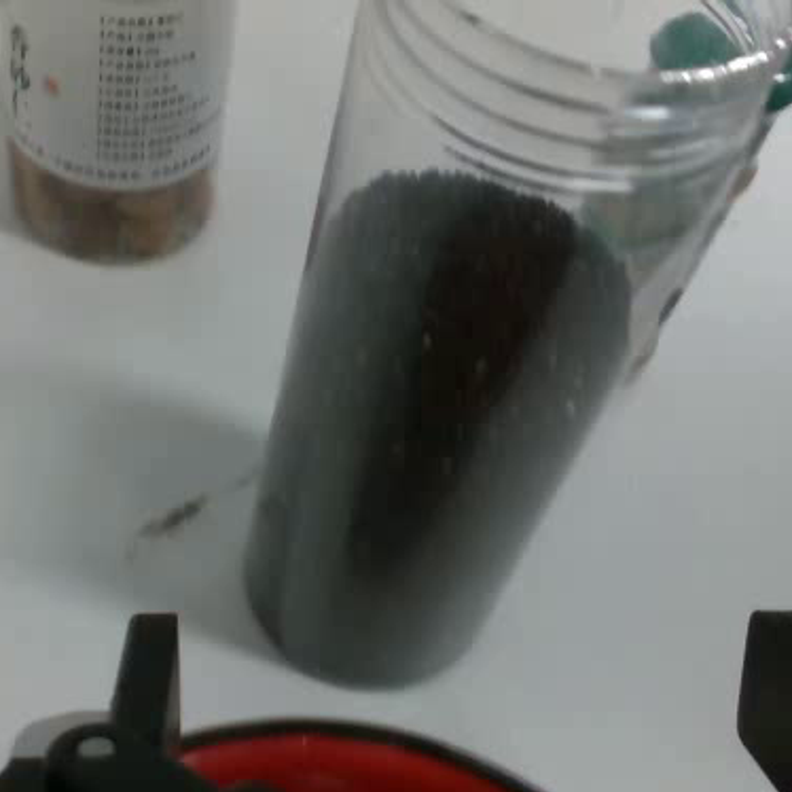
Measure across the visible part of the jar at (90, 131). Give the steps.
Actual size ≈ 5.8 cm
Endpoints: (11, 131), (221, 131)
Apparent size = 221 - 11 = 210 px
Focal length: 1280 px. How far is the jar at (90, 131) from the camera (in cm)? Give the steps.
Distance from the camera = focal length × actual size / apparent size = 1280 × 5.8 / 210 = 35.4 cm
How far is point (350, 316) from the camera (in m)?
0.229
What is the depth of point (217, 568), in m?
0.330
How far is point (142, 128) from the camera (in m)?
0.343
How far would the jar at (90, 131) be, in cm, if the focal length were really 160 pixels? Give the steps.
Distance from the camera = focal length × actual size / apparent size = 160 × 5.8 / 210 = 4.4 cm
